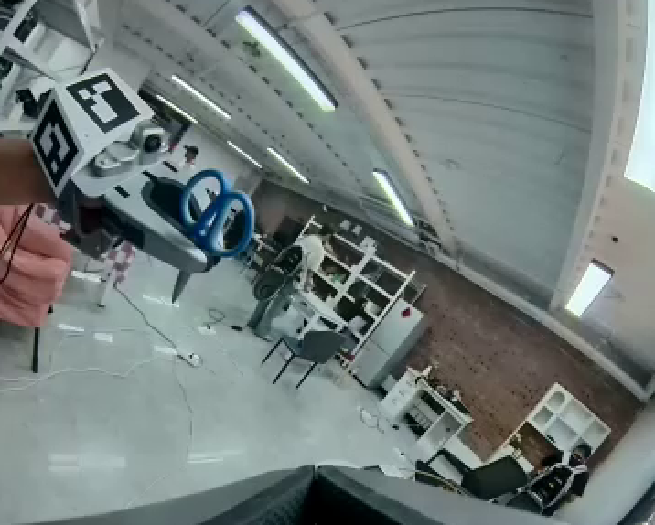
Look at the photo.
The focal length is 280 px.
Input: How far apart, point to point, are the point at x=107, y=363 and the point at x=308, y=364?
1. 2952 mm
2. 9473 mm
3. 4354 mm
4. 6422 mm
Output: 1
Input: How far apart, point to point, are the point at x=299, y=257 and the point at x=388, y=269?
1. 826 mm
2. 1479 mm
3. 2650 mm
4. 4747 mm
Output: 3
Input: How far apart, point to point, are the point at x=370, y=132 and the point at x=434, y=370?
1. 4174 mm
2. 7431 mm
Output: 1
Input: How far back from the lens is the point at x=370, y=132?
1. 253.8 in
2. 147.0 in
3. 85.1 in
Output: 2
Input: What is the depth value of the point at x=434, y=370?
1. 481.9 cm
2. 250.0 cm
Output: 1
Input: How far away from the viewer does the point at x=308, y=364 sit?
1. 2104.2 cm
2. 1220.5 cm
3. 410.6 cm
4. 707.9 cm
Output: 3
